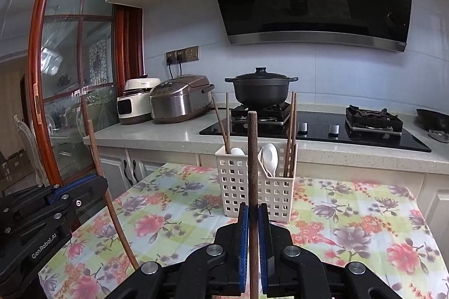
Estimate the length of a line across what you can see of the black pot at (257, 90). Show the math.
Physical span ≈ 25.7 cm
Edges: (234, 93), (297, 79)
Apparent span = sqrt((297 - 234)^2 + (93 - 79)^2) = 65 px
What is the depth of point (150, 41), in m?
1.156
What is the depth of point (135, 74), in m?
1.225
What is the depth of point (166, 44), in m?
1.134
